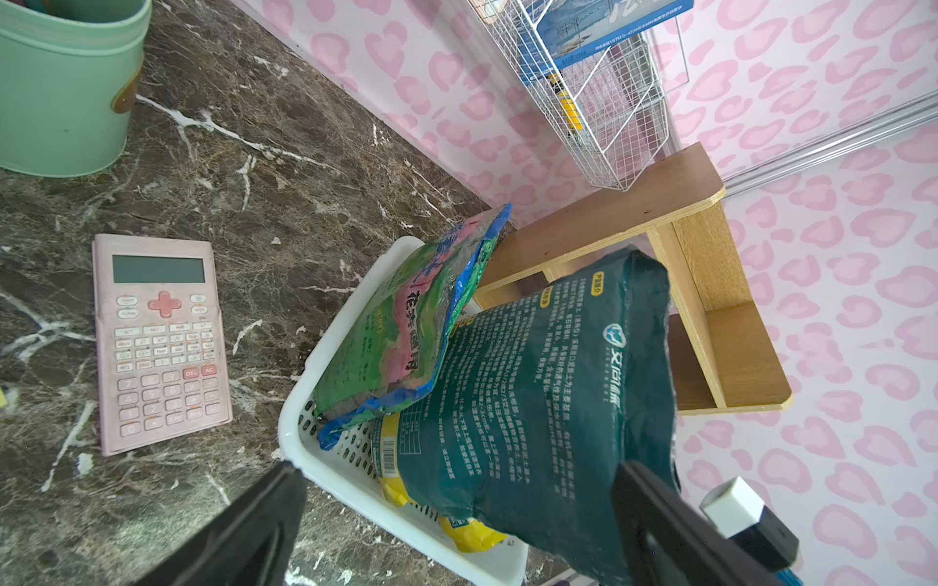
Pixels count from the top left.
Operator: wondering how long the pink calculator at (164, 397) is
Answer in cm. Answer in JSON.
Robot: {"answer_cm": 16.0}
